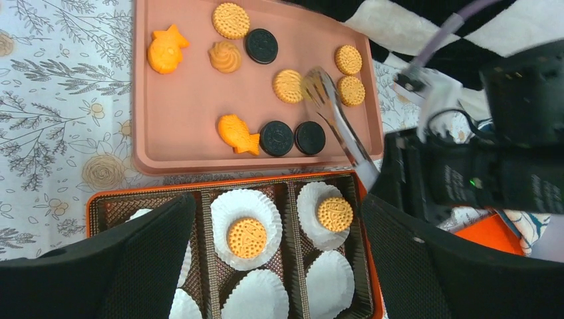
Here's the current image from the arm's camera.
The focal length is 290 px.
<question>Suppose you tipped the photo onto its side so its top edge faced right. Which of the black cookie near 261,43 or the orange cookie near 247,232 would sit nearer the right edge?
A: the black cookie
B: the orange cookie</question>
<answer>A</answer>
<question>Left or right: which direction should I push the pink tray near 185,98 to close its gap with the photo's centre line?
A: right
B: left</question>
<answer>A</answer>
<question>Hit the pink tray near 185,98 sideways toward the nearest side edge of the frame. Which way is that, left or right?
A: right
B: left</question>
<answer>B</answer>
